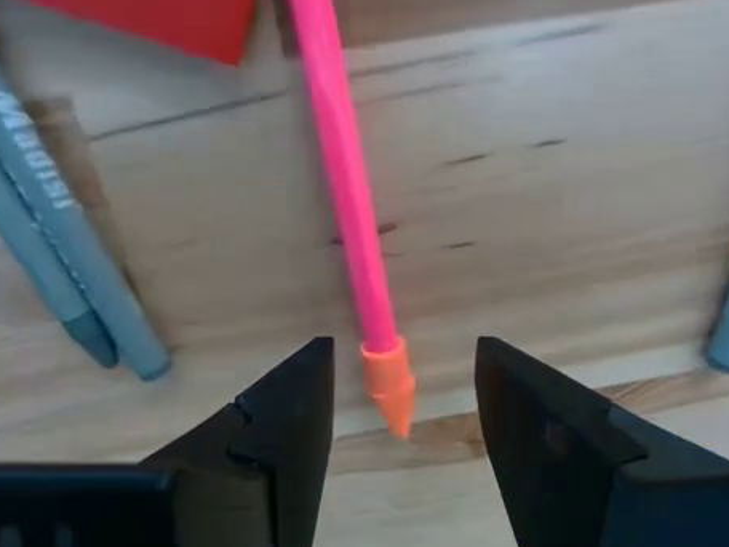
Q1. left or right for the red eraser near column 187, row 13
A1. Left

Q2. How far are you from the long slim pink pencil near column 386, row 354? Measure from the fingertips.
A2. 0.7 centimeters

